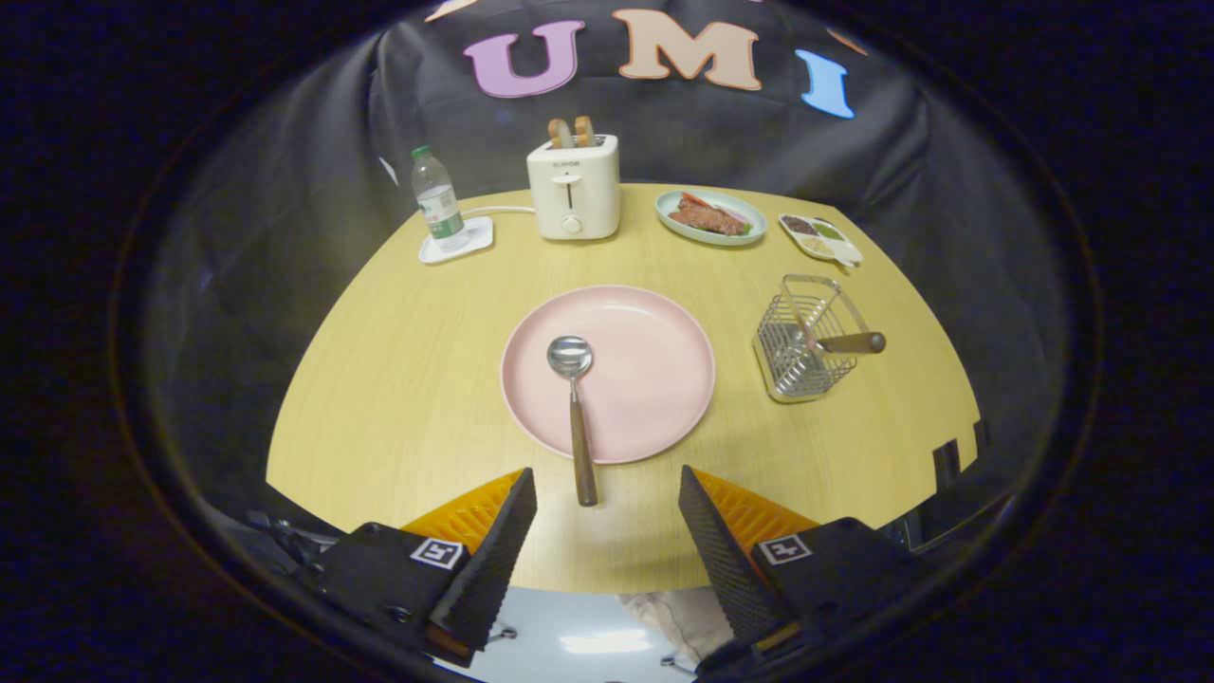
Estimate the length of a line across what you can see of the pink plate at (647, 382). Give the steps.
Actual size ≈ 20.3 cm
Edge pixels: (502, 374), (714, 374)
Apparent size = 714 − 502 = 212 px
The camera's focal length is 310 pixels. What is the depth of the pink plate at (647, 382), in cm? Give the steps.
Distance = focal length × actual size / apparent size = 310 × 20.3 / 212 = 29.7 cm
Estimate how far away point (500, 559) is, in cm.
7.8
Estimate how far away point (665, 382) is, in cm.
29.7
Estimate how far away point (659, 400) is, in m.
0.286
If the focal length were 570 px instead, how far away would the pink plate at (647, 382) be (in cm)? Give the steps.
Distance = focal length × actual size / apparent size = 570 × 20.3 / 212 = 54.6 cm
